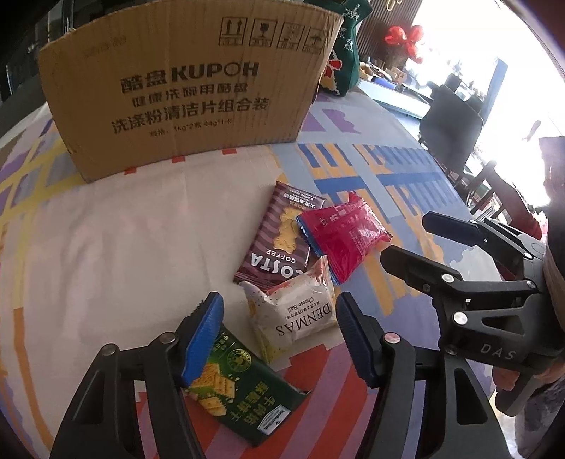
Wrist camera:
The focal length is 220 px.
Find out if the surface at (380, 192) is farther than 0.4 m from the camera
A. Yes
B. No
B.
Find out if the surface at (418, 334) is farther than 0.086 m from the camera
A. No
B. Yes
B.
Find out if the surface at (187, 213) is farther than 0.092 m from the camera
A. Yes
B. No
A.
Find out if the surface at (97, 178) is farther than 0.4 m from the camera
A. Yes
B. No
B.
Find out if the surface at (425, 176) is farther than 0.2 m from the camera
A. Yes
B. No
A.
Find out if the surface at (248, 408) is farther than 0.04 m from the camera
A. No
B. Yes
B.
